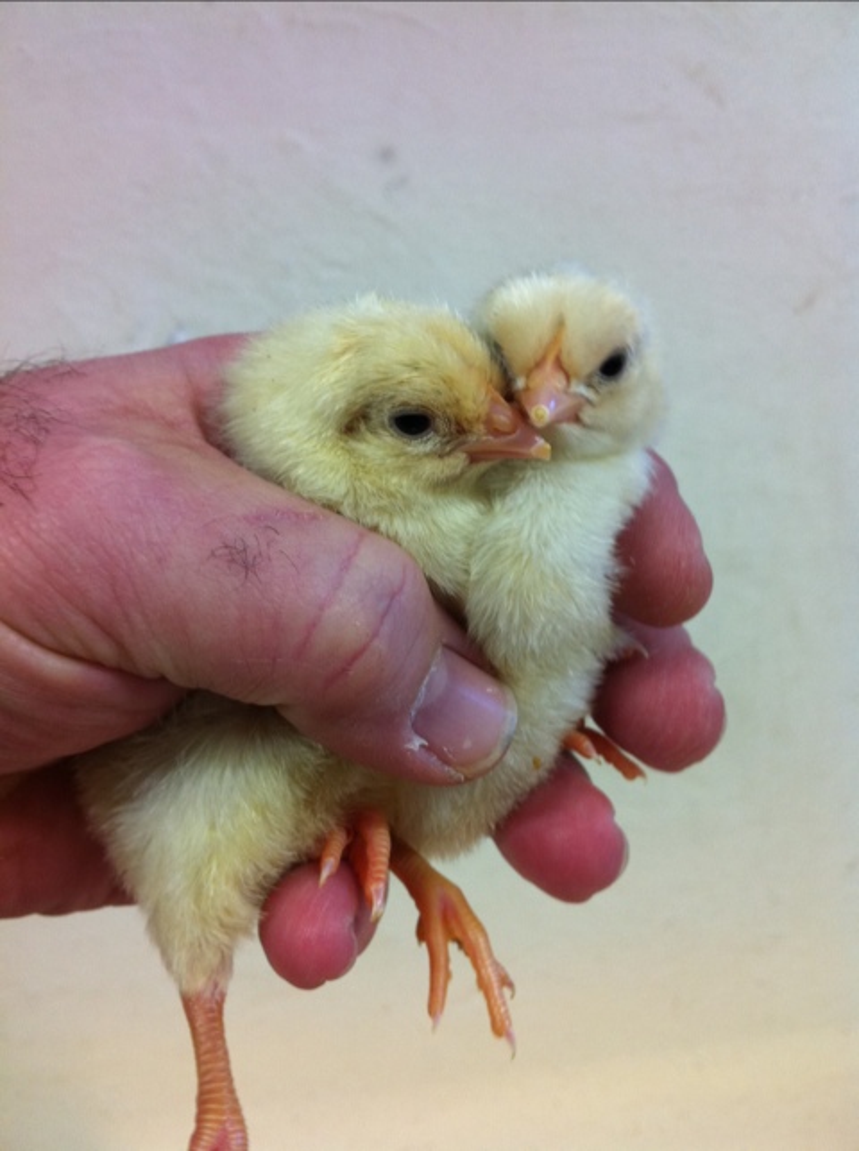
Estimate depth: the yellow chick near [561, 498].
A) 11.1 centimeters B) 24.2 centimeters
B
